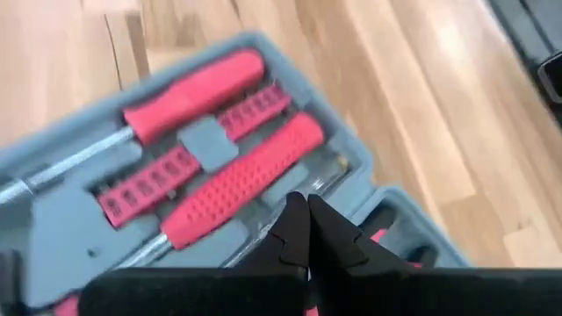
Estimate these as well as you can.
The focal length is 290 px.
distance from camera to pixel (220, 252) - 14.2 centimetres
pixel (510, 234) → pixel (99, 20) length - 34.2 centimetres
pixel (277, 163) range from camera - 16.5 centimetres
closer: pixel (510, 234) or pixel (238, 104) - pixel (238, 104)
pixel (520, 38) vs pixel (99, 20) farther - pixel (520, 38)
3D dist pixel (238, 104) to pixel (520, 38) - 35.0 centimetres
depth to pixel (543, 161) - 26.6 centimetres
